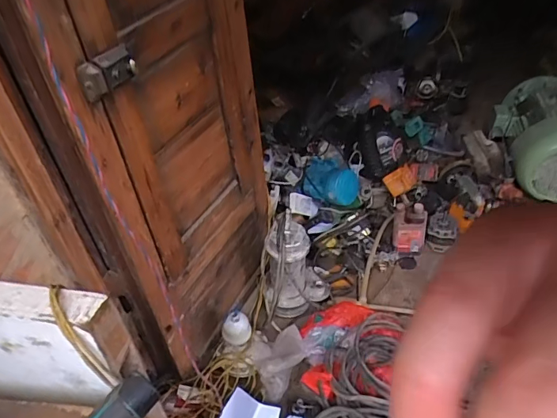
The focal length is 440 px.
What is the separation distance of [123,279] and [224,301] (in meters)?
0.484

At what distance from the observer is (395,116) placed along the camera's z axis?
1.916m

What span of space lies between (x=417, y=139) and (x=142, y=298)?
4.483ft

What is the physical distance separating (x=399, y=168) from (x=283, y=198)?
50.5 cm

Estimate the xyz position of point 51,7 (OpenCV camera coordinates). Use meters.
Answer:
(-0.379, -0.337, 0.755)

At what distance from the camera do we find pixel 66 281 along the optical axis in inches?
41.45

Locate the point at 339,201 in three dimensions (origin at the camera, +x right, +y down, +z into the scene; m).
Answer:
(0.244, -0.030, 1.762)

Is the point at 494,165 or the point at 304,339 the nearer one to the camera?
the point at 304,339

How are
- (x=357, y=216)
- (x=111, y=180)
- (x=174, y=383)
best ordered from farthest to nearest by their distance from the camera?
(x=357, y=216)
(x=174, y=383)
(x=111, y=180)

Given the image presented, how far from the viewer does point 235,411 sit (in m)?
1.250

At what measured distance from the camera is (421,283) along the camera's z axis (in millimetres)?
1715

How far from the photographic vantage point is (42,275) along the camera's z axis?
1016 mm

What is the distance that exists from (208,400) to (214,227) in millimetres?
525

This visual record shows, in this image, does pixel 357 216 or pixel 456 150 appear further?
pixel 456 150

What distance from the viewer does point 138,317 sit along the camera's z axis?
1.269 m

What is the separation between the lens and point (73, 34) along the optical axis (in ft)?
2.610

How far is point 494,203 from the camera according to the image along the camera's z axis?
1900mm

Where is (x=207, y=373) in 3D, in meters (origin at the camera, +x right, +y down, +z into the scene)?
(-0.228, 0.529, 1.427)

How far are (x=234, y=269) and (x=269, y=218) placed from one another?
23.8cm

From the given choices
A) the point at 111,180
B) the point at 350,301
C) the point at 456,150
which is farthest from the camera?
the point at 456,150

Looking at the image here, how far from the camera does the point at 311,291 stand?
1577mm

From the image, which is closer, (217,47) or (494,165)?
(217,47)

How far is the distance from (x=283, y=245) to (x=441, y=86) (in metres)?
1.532
